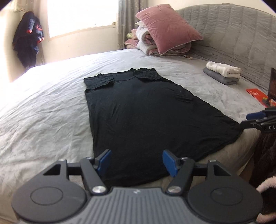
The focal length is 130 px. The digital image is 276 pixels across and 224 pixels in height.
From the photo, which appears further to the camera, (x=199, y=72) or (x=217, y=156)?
(x=199, y=72)

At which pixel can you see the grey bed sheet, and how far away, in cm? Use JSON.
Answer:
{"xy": [43, 120], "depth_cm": 32.5}

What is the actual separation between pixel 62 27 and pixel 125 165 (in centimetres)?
296.0

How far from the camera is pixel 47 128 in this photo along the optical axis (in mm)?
295

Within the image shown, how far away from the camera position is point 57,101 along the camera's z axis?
0.427 metres

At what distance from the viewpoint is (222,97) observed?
1.400ft

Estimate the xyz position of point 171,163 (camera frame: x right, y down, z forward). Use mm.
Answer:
(30, 36, 106)

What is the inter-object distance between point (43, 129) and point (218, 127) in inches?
18.63

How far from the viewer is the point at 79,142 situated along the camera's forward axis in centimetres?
26.2

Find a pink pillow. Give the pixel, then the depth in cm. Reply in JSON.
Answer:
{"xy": [165, 29], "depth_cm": 85.8}

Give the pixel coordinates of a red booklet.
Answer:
(257, 95)

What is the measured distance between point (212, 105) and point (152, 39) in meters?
1.007

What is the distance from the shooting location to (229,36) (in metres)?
0.669

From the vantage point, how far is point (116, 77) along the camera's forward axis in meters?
0.588

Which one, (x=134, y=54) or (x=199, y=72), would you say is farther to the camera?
(x=134, y=54)

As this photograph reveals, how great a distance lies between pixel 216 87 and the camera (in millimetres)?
517

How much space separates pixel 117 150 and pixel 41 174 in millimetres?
179

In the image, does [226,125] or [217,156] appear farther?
[226,125]

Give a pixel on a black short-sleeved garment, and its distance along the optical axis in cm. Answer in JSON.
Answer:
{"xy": [138, 107], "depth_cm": 36.4}

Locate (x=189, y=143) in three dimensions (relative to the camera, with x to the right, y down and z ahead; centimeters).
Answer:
(10.9, 4.4, 25.1)

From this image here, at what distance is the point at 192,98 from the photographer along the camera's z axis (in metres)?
0.407
